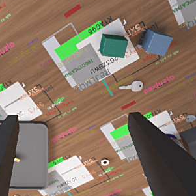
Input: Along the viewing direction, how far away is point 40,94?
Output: 48.6 cm
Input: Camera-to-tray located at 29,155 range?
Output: 54.9 cm
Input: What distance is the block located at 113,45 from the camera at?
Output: 42.5 cm
